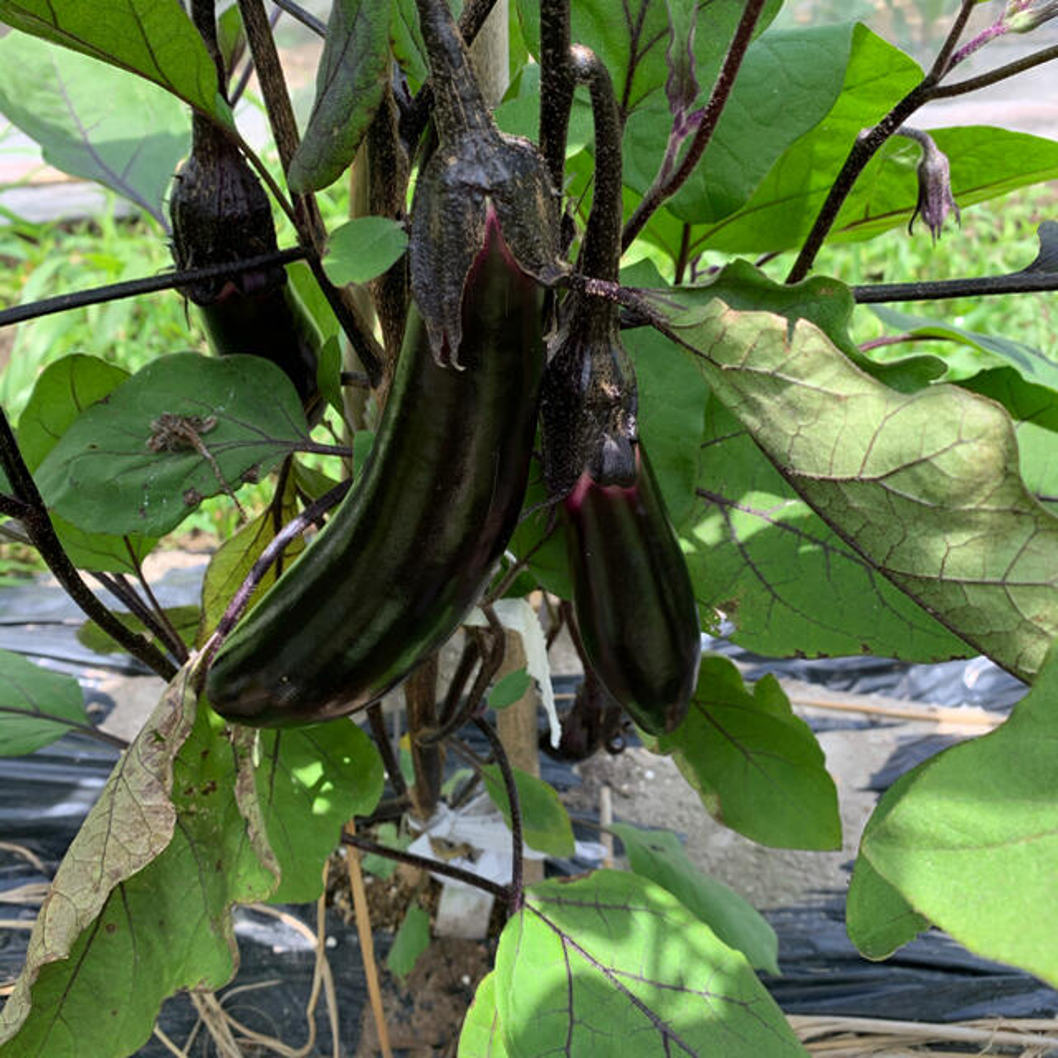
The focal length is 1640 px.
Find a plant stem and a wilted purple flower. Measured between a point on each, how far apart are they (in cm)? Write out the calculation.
Plant stem: pixel (605, 169), depth ≈ 46.2 cm
Wilted purple flower: pixel (933, 185), depth ≈ 57.4 cm
Offset across the image ≈ 12.1 cm
Depth offset = 57.4 − 46.2 = 11.2 cm
Distance = √(offset across the image² + depth offset²) = √(12.1² + 11.2²) = 16.5 cm
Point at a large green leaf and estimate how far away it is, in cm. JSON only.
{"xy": [772, 519], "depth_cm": 60.0}
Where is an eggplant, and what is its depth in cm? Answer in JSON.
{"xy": [405, 518], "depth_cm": 46.6}
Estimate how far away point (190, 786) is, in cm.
61.2
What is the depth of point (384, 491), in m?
0.466
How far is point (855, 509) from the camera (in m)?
0.462
